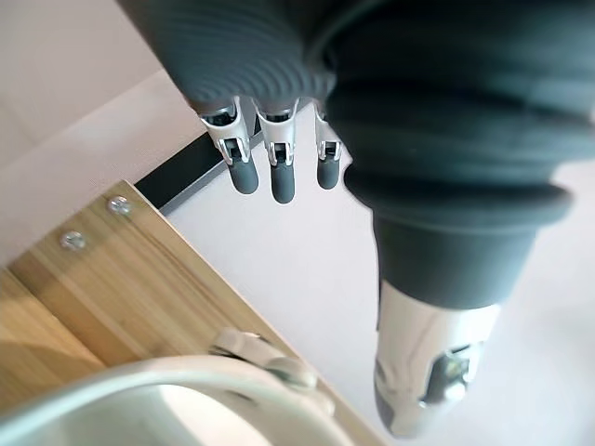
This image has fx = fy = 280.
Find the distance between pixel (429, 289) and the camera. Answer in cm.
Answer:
I'd estimate 6.7 cm.
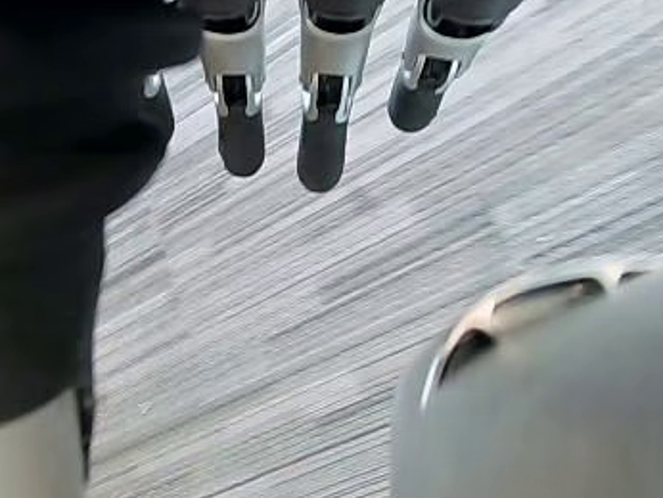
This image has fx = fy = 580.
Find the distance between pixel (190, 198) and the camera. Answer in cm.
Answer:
I'd estimate 71.3 cm.
